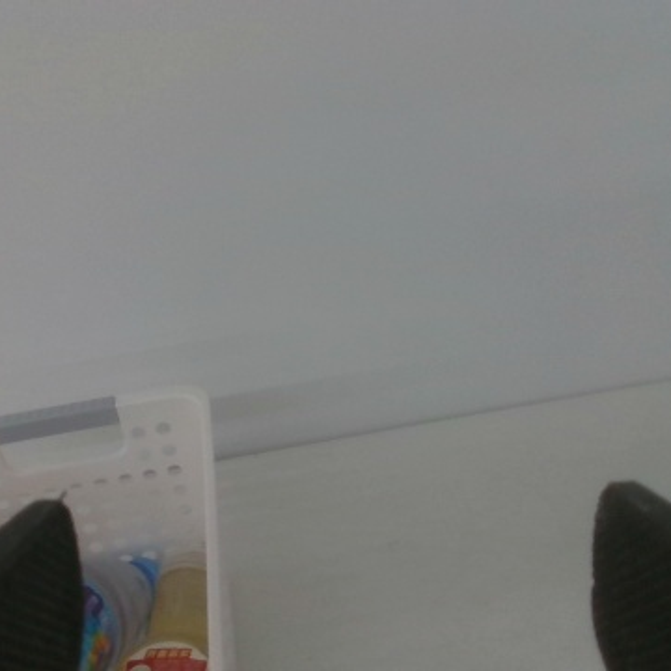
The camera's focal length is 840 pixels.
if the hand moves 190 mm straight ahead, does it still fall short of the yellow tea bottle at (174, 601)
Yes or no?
yes
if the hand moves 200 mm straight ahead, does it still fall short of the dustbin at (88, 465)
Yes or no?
yes
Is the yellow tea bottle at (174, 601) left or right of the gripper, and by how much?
3.4 in to the left
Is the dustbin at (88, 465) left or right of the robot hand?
left
